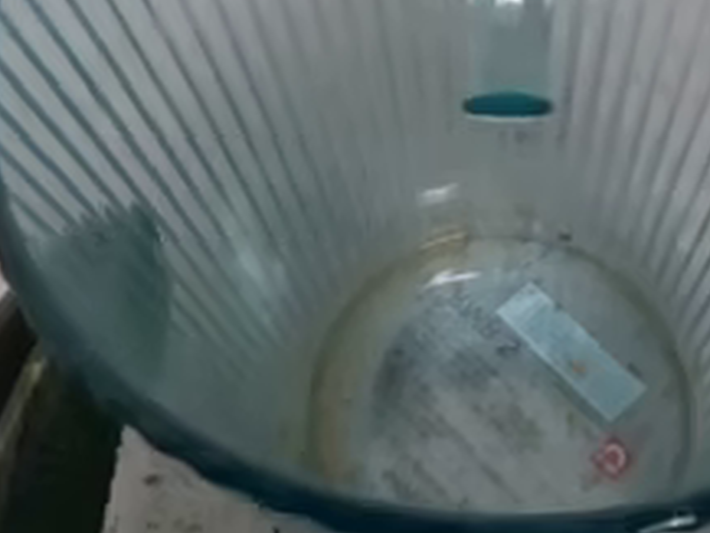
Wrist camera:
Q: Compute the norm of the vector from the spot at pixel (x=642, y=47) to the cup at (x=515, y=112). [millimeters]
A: About 24 millimeters
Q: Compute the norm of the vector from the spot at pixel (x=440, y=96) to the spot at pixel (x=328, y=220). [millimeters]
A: About 25 millimeters
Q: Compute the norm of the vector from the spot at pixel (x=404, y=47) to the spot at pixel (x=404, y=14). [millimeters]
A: About 5 millimeters
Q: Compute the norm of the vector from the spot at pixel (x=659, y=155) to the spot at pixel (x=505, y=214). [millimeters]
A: About 30 millimeters
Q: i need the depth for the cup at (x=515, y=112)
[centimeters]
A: About 15.9 centimeters
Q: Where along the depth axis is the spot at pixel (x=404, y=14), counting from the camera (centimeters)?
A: About 14.5 centimeters
